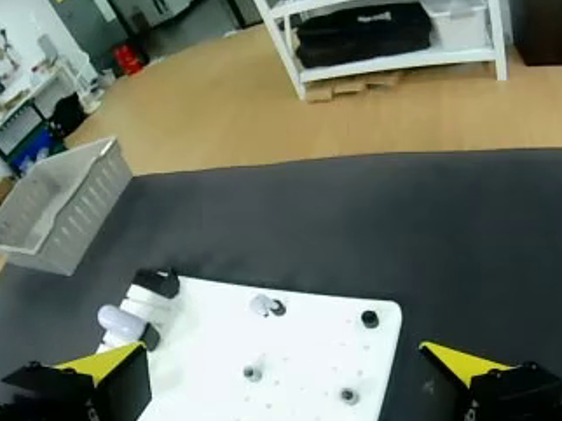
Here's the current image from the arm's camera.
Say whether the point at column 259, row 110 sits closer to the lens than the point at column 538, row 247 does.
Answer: no
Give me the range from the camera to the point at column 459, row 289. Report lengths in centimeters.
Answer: 25.9 cm
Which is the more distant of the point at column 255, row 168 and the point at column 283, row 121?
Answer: the point at column 283, row 121
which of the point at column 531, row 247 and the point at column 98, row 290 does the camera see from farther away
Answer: the point at column 98, row 290
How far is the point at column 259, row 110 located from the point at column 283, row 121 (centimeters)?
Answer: 26.9 cm
